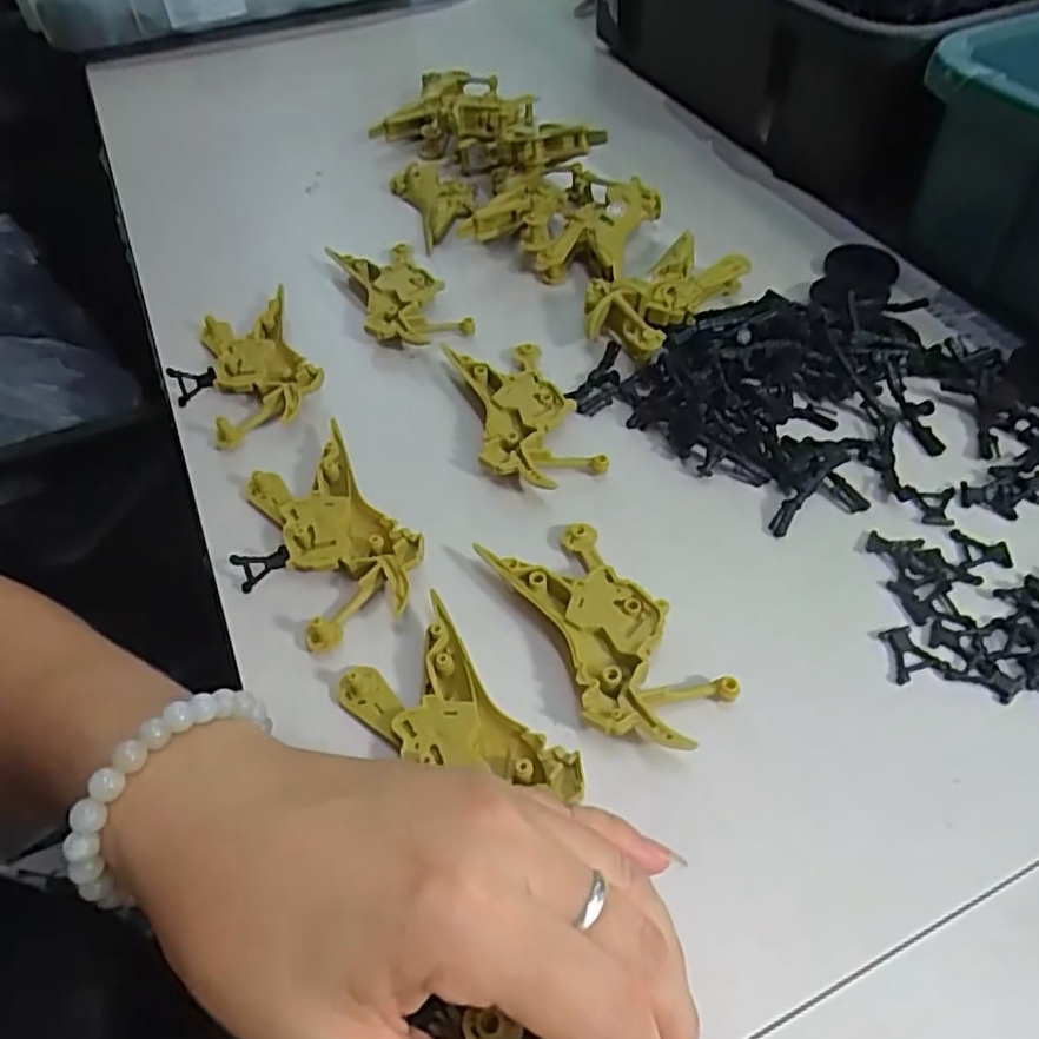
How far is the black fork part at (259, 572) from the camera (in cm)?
29.7
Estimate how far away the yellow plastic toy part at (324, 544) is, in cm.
30.9
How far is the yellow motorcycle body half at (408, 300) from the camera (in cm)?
41.0
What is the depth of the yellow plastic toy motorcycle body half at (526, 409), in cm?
35.0
